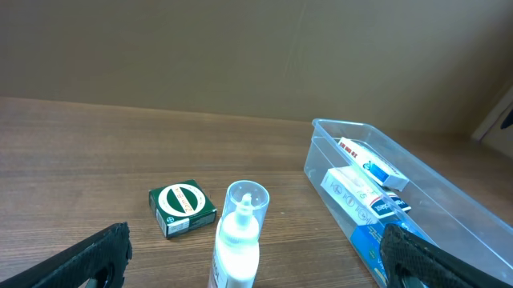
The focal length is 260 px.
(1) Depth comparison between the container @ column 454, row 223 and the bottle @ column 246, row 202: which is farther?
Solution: container
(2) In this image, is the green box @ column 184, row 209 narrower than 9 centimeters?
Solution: yes
